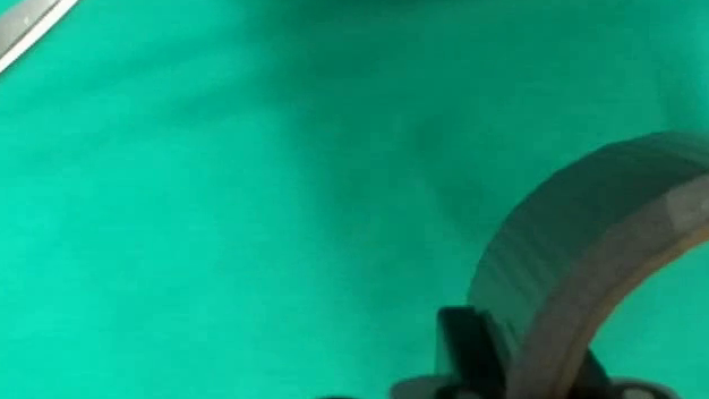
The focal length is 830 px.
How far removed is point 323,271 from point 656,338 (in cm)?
13.2

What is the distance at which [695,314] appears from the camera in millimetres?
315

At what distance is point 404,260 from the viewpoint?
0.297 metres

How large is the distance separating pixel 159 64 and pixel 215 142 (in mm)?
31

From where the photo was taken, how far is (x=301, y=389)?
309 millimetres

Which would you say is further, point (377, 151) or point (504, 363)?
point (377, 151)

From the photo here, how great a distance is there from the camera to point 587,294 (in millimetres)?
129

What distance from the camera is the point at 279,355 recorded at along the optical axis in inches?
12.03

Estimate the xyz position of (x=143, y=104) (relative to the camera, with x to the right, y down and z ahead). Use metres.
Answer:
(-0.071, -0.032, 0.283)

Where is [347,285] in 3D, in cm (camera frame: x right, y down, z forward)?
(-0.3, 3.1, 29.9)

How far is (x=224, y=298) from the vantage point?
0.300 m

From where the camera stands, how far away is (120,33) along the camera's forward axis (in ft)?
0.908

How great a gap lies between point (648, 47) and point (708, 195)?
0.171 metres

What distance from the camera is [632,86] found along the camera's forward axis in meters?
0.286

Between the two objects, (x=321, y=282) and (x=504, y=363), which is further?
(x=321, y=282)

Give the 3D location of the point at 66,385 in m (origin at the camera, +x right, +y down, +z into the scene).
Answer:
(-0.108, 0.070, 0.307)

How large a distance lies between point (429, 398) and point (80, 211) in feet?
0.632

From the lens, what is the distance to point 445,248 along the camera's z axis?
29.7 cm

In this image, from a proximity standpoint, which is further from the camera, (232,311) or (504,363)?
(232,311)

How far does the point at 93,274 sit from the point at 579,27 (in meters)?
0.189

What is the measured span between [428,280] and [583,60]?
9.2cm
